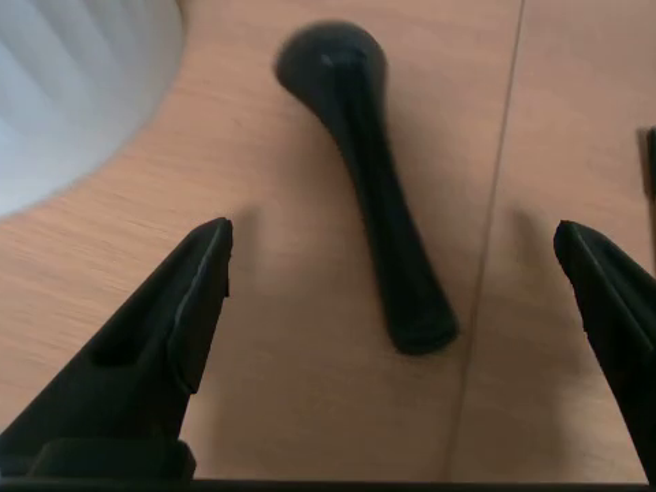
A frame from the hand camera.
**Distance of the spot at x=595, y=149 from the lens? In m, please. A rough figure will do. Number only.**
0.17

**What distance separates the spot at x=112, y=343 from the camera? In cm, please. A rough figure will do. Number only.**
8

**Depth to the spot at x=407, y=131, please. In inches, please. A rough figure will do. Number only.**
7

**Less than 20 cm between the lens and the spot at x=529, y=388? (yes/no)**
yes

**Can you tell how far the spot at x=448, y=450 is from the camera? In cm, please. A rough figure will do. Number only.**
14

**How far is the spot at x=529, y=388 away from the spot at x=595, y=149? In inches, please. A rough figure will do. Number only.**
4

